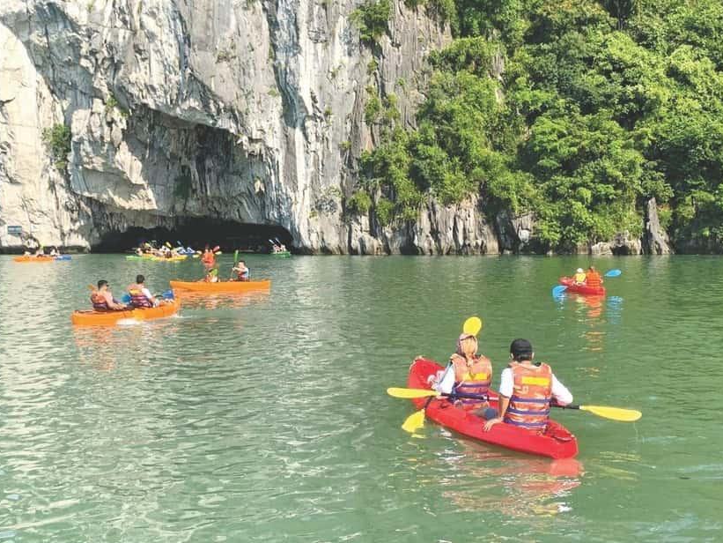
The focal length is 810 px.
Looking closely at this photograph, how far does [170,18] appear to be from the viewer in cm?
5578

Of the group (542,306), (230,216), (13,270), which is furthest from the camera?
(230,216)

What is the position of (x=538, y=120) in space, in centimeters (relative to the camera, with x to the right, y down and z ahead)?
(1199, -1025, 5553)

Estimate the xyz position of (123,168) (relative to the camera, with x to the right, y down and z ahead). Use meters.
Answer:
(-17.71, -7.64, 59.84)

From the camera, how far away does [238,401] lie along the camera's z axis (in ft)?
45.9

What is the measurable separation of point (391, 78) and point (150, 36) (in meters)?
17.1

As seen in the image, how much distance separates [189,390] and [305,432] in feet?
11.7

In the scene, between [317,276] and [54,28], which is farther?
[54,28]

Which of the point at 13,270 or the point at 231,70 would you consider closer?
the point at 13,270

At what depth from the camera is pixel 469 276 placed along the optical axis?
37076 millimetres

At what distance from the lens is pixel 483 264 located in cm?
4527

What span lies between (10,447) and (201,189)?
5254 centimetres

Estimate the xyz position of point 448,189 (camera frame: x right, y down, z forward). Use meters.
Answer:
(5.84, -5.53, 54.78)

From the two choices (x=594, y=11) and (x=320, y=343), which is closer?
(x=320, y=343)

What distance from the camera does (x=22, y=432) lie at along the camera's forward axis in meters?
12.2

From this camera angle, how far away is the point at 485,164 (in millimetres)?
55401

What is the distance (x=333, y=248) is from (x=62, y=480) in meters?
47.7

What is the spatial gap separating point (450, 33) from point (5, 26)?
33.6 m

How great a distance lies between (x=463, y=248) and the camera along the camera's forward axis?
55253 millimetres

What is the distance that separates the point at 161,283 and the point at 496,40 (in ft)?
120

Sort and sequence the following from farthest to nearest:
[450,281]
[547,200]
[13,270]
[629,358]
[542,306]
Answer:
[547,200], [13,270], [450,281], [542,306], [629,358]

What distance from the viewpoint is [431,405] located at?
41.6 feet

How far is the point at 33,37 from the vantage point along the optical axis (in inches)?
2361
